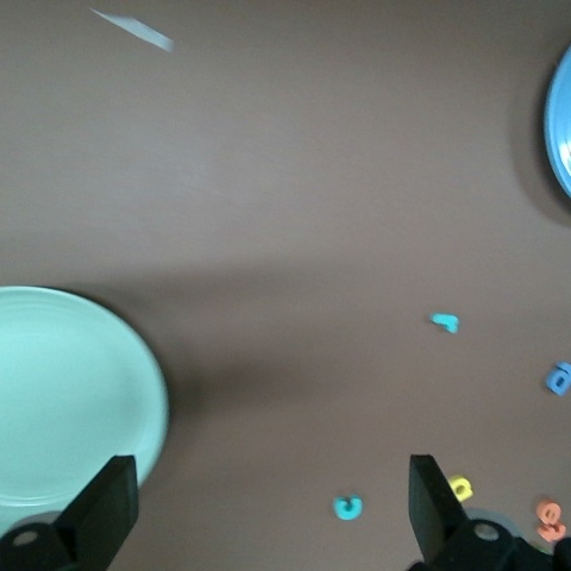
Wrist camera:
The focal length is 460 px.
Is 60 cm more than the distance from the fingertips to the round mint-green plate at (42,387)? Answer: yes
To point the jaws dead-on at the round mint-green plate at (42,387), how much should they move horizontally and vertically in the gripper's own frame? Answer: left 19.7 cm, down 3.1 cm
